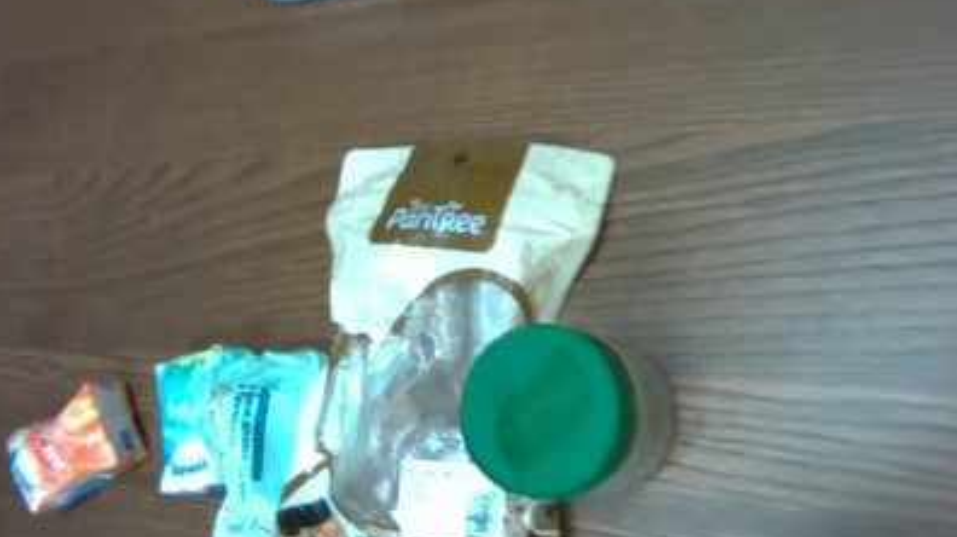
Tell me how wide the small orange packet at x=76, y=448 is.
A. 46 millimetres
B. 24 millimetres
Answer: A.
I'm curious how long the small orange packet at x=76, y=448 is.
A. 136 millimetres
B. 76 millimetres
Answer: B.
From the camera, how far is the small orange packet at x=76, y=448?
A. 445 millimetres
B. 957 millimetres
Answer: A.
